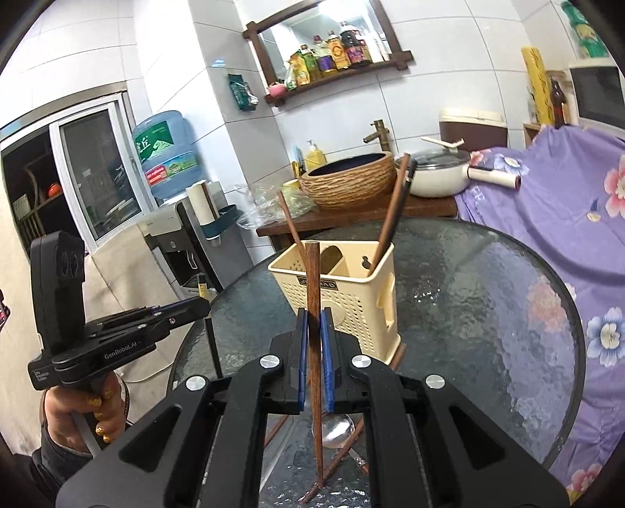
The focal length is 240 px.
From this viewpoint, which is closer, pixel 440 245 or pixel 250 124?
pixel 440 245

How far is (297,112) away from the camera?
3.686ft

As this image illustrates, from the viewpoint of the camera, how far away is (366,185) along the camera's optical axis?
0.807m

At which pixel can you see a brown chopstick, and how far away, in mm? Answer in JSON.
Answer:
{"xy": [313, 313], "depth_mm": 121}

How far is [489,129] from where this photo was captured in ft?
2.071

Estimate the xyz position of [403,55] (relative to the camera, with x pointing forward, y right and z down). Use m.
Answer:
(0.739, 0.402, -0.870)

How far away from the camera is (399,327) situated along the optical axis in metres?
0.342

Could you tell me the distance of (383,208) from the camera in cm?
77.4

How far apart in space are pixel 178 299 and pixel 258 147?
89.6cm

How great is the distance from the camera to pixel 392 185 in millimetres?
889

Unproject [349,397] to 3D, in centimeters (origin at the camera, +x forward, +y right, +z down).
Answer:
(6.2, 1.1, 4.4)

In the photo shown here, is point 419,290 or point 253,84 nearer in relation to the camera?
point 419,290

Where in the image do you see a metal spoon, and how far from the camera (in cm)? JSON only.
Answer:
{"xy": [337, 430], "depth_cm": 21.9}

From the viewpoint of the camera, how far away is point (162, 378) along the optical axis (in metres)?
0.959

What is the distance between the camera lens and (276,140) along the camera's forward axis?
119.0 centimetres

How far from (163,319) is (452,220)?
0.658 metres

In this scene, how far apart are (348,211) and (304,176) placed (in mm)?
248

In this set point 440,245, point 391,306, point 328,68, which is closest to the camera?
point 391,306

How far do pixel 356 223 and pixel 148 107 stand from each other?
1.316m

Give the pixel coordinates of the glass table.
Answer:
(488,313)
